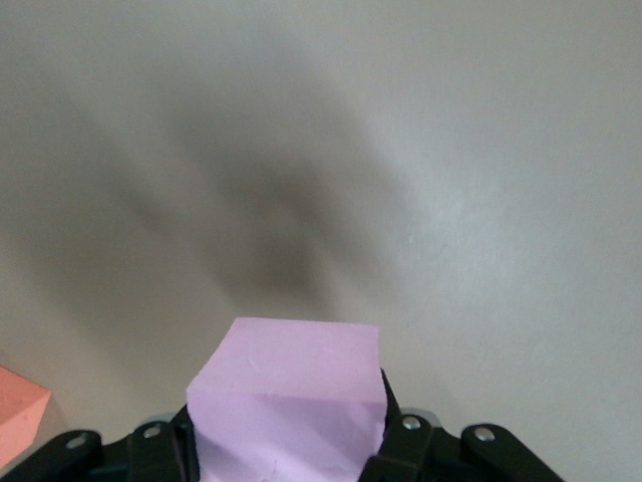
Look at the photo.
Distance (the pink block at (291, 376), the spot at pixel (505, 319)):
20 centimetres
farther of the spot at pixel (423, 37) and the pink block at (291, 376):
The spot at pixel (423, 37)
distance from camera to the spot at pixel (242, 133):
28 centimetres
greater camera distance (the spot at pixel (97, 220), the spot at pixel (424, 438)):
The spot at pixel (97, 220)
